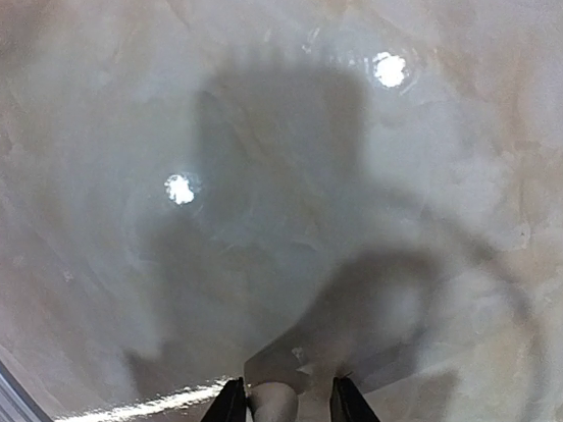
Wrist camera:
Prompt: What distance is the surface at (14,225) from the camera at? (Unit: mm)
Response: The camera is 96 millimeters from the surface at (14,225).

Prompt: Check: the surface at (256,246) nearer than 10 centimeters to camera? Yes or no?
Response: Yes

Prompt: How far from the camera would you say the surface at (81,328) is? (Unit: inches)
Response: I'd say 4.1 inches.

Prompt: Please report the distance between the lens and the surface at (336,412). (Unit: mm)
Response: 84 millimeters or so.

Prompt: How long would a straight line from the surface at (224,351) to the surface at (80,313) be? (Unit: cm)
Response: Just about 5.3 centimeters.

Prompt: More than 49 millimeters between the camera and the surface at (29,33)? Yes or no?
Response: Yes

